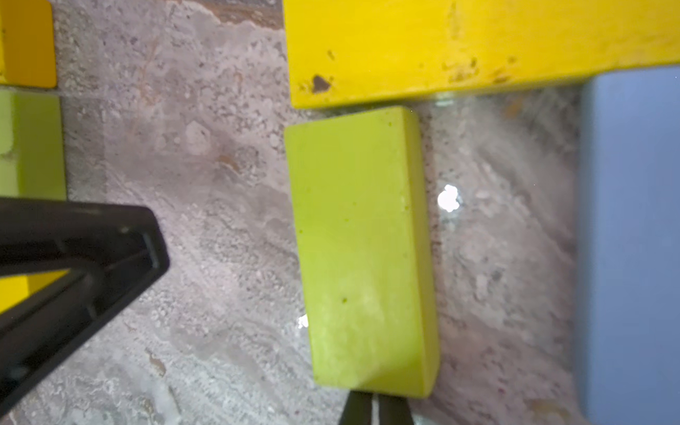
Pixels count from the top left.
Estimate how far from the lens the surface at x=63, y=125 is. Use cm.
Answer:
14.5 cm
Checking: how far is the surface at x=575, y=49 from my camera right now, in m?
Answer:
0.056 m
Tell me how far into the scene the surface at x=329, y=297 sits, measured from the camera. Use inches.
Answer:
3.3 in
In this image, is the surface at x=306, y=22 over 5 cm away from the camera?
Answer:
yes
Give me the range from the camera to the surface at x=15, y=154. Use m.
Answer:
0.135 m
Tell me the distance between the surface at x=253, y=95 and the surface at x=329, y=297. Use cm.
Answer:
5.8 cm
